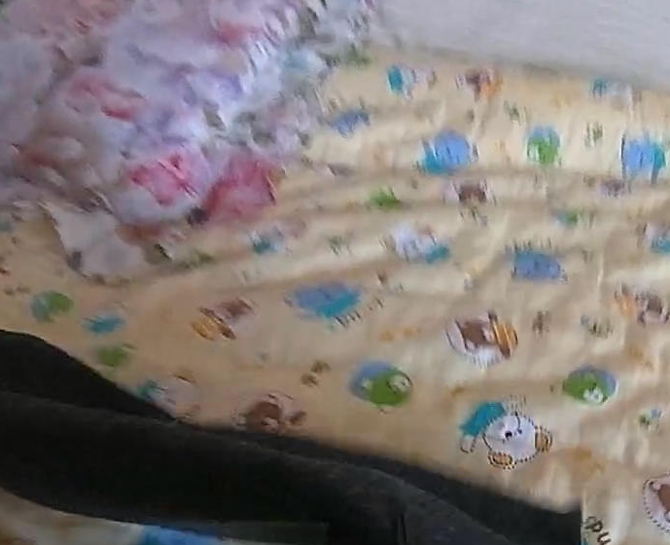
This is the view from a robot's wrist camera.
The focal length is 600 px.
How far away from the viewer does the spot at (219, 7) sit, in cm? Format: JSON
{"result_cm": 43}
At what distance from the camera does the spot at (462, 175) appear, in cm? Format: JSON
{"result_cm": 38}
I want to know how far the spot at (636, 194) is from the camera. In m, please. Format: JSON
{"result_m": 0.36}
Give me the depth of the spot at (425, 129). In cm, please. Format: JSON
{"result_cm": 40}
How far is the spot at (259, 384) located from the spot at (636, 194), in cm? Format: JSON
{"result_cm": 27}
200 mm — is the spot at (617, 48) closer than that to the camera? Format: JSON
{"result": false}
